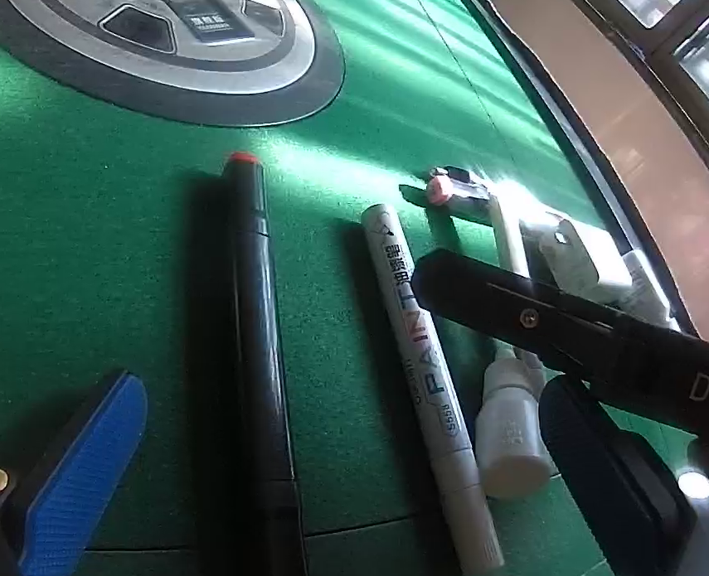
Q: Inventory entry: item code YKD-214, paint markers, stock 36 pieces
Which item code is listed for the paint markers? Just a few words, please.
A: YKD-214
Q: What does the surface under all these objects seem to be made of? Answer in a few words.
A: green felt-like fabric
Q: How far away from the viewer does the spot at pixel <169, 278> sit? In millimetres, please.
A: 144
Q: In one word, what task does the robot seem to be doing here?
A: grasping
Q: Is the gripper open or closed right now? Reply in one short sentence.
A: The gripper is open, with its fingers spread apart.
